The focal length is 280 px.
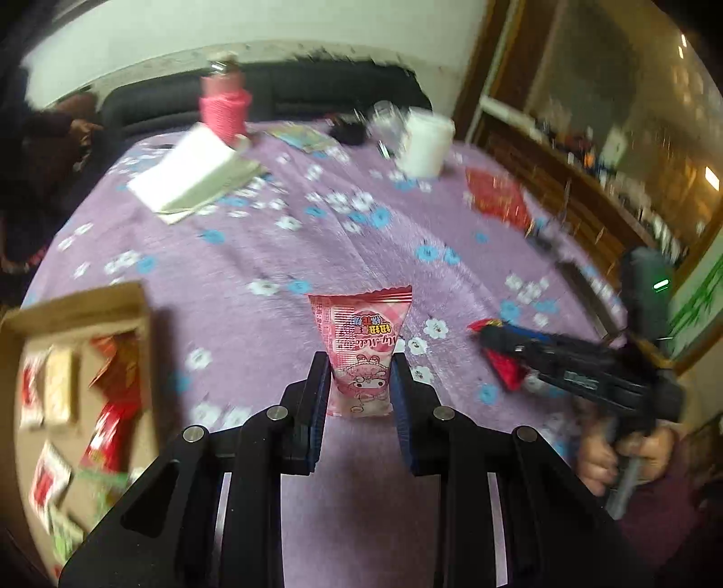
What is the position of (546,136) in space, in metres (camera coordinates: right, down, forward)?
(0.927, -0.781, 0.963)

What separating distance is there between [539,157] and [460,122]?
2.352 ft

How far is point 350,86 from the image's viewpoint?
45.57 inches

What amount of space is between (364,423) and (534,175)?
3.979ft

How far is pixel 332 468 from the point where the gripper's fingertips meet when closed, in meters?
0.085

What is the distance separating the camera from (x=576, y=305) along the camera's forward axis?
31.6cm

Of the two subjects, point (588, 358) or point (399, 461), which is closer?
point (588, 358)

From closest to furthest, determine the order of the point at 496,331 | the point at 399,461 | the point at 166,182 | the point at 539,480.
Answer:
the point at 539,480 → the point at 399,461 → the point at 496,331 → the point at 166,182

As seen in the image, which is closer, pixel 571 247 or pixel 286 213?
pixel 286 213

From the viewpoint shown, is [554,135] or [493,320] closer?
[493,320]

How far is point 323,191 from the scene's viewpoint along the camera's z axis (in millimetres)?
354

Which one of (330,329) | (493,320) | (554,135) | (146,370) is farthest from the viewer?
(554,135)

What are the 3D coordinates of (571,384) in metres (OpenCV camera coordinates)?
(0.125, 0.052, 0.122)

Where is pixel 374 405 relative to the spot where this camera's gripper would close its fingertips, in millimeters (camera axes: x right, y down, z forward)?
(9, 21, 4)

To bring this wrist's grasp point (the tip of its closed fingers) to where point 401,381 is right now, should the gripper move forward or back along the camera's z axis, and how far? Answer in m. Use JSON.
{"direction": "back", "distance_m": 0.031}

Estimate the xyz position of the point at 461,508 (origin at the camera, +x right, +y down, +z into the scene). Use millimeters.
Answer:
(23, 47, 45)

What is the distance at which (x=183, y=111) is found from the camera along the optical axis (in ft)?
3.080

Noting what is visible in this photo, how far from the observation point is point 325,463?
0.522ft

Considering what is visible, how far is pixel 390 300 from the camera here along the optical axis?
0.340ft

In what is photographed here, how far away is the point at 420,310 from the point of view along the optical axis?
25.9 centimetres

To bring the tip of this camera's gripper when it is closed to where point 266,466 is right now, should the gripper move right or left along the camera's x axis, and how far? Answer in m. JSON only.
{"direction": "left", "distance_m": 0.023}

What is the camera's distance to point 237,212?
0.298 metres

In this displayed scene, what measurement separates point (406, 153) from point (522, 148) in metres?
0.947

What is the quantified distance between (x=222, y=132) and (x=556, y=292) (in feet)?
1.911

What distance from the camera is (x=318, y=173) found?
36.8 cm

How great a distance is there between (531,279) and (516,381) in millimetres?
197

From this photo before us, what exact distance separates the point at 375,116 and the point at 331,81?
955mm
